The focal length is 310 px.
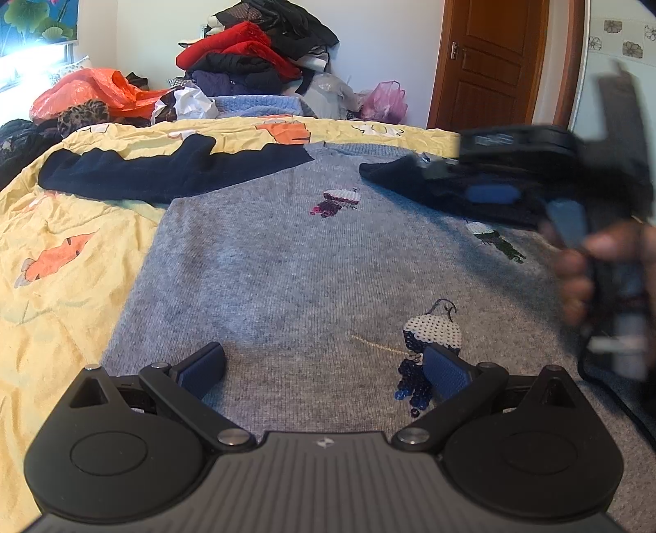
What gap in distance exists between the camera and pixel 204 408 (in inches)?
2.75

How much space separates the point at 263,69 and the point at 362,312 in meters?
1.615

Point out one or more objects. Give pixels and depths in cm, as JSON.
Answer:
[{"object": "wooden door", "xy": [488, 62], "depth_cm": 166.6}, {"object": "yellow bedspread", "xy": [62, 254], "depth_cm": 18.7}, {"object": "grey sweater", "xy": [295, 263], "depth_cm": 19.9}, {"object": "orange bag", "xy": [90, 90], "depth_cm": 55.5}, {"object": "pink bag", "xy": [383, 101], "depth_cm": 174.0}]

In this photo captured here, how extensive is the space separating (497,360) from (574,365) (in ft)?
0.213

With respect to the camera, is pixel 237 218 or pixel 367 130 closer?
pixel 237 218

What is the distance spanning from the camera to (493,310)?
0.178 metres

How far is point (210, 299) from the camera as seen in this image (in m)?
0.167

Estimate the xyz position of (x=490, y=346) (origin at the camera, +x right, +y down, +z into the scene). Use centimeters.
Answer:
(9.6, 4.2, 15.5)

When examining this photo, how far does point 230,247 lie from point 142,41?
9.209 ft

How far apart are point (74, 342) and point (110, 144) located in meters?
0.423

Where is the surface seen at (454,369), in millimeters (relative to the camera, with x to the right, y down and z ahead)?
(47, 35, 100)

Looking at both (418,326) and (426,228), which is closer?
(418,326)

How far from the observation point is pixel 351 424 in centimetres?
11.9

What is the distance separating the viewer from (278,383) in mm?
132

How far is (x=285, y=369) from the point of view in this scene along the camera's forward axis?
0.454 ft

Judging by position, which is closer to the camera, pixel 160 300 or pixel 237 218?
pixel 160 300

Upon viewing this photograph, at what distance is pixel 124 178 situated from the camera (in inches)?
11.13

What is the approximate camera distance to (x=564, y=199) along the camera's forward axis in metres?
0.149
